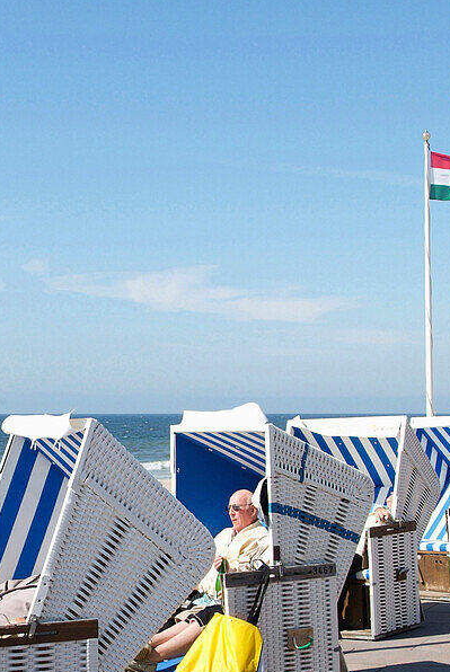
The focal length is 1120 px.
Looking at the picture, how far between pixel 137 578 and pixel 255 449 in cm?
442

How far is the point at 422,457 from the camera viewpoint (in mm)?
10268

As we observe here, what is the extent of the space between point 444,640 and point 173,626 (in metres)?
2.66

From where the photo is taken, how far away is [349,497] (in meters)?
7.10

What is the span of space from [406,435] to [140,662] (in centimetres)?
405

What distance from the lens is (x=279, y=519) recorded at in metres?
6.60

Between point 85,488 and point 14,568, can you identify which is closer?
point 85,488

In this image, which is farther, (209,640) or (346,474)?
(346,474)

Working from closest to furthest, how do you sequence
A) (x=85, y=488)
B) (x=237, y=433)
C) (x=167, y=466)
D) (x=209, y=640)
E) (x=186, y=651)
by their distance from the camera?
(x=85, y=488)
(x=209, y=640)
(x=186, y=651)
(x=237, y=433)
(x=167, y=466)

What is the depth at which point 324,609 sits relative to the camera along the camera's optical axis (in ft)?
22.1

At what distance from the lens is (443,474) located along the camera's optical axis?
41.0ft

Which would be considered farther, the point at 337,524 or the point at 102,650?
the point at 337,524

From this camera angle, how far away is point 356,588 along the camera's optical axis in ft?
30.0

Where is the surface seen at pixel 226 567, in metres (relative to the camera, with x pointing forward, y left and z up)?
(7.95, -0.01, -1.64)

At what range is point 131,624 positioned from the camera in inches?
206

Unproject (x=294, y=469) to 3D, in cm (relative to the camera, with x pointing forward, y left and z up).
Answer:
(670, -42, -80)

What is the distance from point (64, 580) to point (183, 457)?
4.95 metres

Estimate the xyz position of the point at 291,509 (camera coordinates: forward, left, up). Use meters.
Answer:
(6.70, -0.40, -1.03)

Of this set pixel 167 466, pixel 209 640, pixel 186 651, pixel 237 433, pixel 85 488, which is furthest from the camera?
pixel 167 466

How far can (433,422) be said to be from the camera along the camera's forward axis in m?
12.3

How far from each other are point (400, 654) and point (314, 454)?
231 centimetres

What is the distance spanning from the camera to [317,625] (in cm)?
672

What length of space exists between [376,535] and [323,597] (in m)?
2.14
